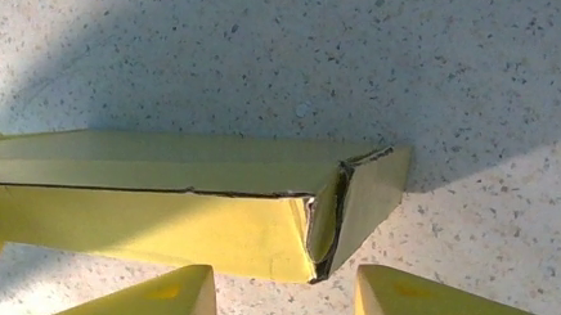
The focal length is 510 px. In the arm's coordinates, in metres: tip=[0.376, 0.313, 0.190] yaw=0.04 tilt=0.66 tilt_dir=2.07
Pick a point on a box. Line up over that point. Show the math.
Box: at (268, 208)
Where the gripper would land: (337, 254)
Error right in the picture ~ -0.015 m
Error up in the picture ~ 0.013 m
Picture right, in the arm's axes = (cos(yaw), sin(yaw)) = (cos(0.04), sin(0.04)) = (0.999, 0.040)
Picture up, in the arm's axes = (-sin(yaw), cos(yaw)) = (-0.040, 0.999)
Move = error right * picture right + error up * picture up = -0.015 * (0.999, 0.040) + 0.013 * (-0.040, 0.999) = (-0.016, 0.012) m
New position = tip + move = (0.376, 0.313) + (-0.016, 0.012) = (0.360, 0.325) m
Length of the move = sqrt((-0.016)**2 + 0.012**2) = 0.02000 m
Lined up already (within 0.02 m)? 0.02000 >= 0.02, so no
